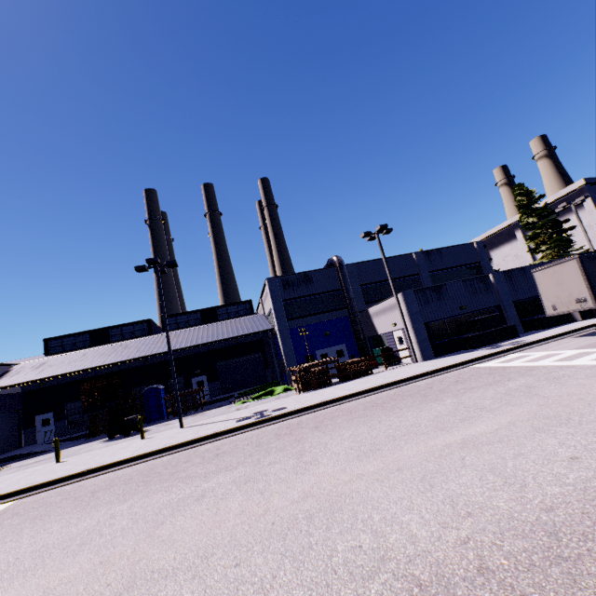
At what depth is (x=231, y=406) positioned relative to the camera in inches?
901

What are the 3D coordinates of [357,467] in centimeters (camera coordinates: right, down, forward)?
(130, 370, 653)

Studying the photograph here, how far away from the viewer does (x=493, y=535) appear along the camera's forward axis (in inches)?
142

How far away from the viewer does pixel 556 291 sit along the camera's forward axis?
16547 mm

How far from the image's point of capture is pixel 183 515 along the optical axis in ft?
20.4

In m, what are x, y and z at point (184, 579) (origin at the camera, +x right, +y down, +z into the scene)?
(-1.59, 3.95, 4.18)

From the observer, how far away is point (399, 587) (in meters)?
3.20

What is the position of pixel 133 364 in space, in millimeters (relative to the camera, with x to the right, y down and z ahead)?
(-17029, 6899, 30875)

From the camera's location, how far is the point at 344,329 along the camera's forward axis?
2845cm

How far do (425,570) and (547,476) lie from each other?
266 centimetres

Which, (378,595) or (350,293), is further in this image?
(350,293)

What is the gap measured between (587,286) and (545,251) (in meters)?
16.9

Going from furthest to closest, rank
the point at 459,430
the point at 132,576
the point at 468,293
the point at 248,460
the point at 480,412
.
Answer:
the point at 468,293
the point at 248,460
the point at 480,412
the point at 459,430
the point at 132,576

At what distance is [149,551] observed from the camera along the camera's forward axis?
5137mm

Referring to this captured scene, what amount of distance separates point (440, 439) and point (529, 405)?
9.25ft

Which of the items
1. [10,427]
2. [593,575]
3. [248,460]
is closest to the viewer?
[593,575]

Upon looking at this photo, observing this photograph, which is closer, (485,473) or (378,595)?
(378,595)

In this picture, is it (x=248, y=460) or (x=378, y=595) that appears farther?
(x=248, y=460)

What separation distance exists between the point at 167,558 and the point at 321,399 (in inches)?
427

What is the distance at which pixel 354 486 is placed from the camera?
5676 millimetres

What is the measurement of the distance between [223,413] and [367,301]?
56.0 ft

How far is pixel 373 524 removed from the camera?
172 inches

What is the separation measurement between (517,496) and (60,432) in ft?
120
